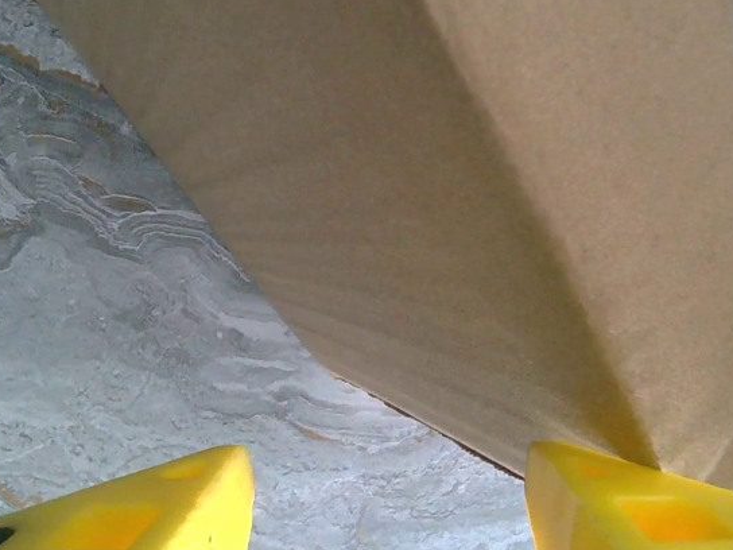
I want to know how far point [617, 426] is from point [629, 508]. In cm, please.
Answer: 1.2 centimeters
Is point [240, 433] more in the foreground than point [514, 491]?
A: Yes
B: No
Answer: A
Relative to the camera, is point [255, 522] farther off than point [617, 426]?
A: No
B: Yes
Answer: B
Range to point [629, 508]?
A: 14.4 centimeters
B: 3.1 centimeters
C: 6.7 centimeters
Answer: C
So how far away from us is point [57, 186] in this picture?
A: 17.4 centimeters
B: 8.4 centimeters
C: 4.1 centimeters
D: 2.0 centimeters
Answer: A
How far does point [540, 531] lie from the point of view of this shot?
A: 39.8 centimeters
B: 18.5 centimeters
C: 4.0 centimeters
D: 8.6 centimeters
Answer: D
